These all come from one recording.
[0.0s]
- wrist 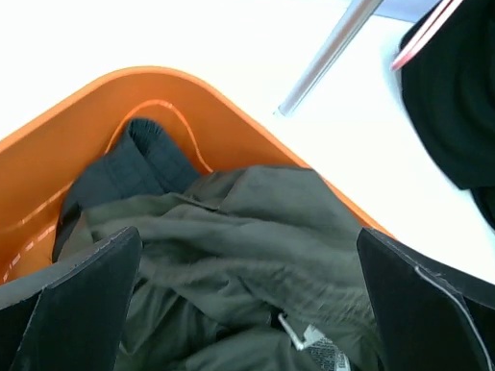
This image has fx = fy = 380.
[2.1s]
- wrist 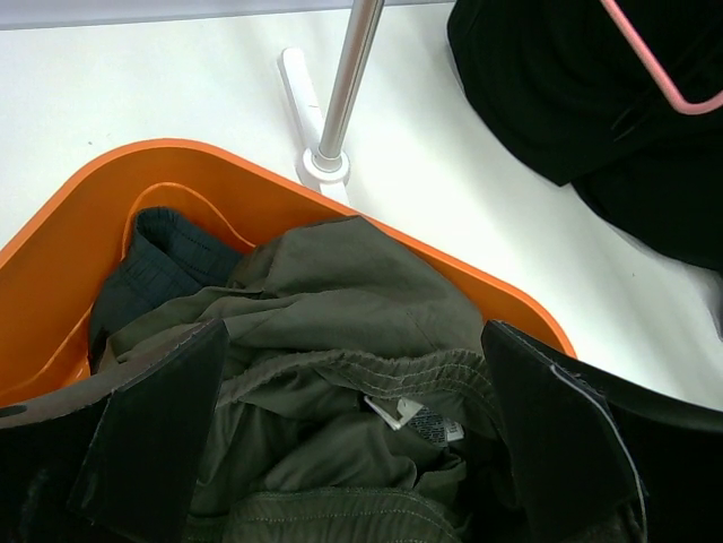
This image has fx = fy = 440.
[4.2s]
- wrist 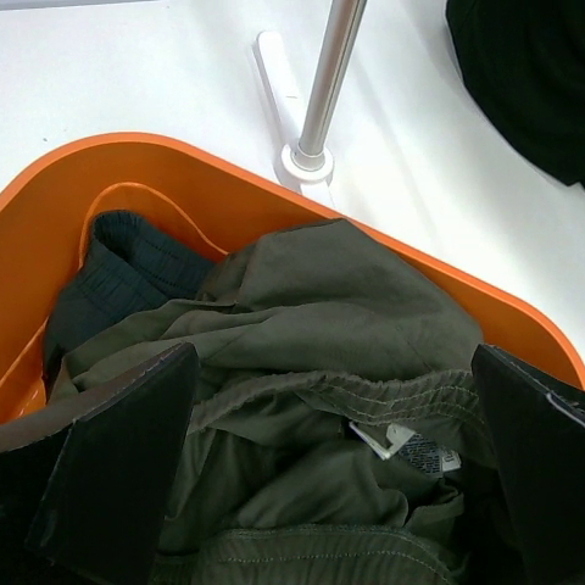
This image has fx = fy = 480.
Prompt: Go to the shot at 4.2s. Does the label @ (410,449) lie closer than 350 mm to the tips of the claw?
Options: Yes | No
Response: Yes

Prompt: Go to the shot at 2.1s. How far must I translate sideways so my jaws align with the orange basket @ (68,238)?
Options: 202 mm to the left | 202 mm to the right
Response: 202 mm to the left

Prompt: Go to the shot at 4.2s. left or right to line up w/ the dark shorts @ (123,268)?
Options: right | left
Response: left

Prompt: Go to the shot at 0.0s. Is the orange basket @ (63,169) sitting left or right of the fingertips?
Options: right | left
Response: left

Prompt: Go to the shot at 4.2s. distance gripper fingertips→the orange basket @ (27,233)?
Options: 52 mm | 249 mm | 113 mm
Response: 249 mm

